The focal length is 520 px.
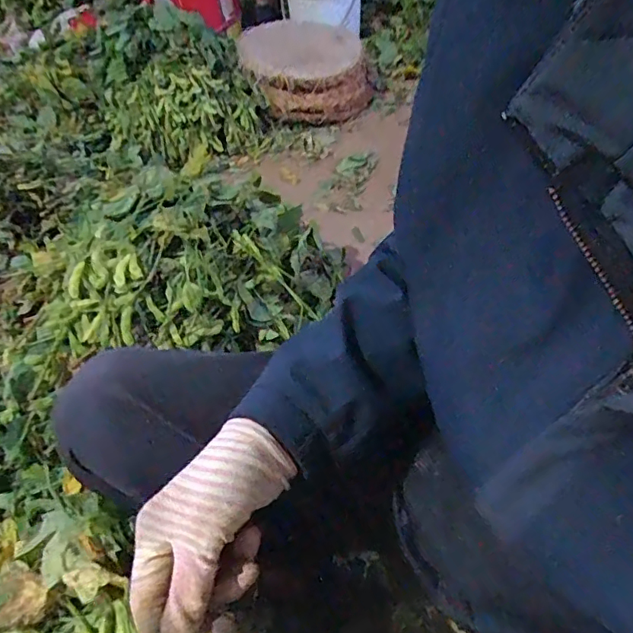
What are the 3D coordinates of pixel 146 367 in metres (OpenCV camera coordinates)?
(-0.142, 0.043, 0.431)

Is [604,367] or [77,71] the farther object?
[77,71]

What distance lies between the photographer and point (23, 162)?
123.3 cm

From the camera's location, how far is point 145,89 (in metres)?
1.48

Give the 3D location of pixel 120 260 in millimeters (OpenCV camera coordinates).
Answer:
(-301, -86, 794)

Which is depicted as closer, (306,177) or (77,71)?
(306,177)

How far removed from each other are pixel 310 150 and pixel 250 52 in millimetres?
353

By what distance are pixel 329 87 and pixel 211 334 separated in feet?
3.37

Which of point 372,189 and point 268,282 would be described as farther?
point 372,189

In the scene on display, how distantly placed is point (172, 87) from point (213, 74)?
0.12m

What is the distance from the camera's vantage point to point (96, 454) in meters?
0.40

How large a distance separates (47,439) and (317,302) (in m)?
0.53

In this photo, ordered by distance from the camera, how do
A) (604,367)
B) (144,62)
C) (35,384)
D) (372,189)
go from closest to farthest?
(604,367)
(35,384)
(372,189)
(144,62)

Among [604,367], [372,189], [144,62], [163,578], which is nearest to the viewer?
[163,578]

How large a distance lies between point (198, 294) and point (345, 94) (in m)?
1.05

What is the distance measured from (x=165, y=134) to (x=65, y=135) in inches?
13.80

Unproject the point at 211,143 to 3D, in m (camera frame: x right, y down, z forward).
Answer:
(-0.302, -0.496, 1.479)

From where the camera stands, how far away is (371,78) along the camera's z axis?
1800 mm

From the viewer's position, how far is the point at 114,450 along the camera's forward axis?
408mm

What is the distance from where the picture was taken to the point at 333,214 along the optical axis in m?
1.28

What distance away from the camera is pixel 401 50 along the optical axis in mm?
1871

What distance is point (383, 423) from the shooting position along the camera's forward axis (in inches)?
16.58

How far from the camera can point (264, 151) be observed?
1519 millimetres
